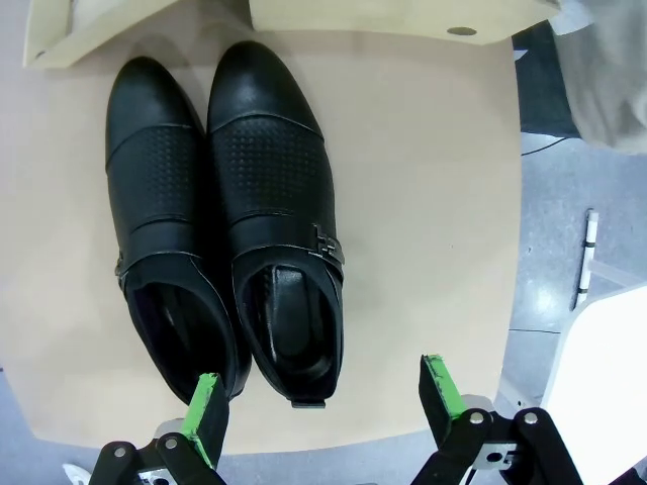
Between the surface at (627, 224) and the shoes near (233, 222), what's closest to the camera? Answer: shoes near (233, 222)
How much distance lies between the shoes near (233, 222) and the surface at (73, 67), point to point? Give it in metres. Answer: 0.225
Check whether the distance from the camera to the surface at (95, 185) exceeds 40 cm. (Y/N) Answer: N
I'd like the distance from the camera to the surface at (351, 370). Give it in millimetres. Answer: 349
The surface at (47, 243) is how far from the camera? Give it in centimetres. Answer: 28.0
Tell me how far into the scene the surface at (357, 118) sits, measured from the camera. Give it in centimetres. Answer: 29.1
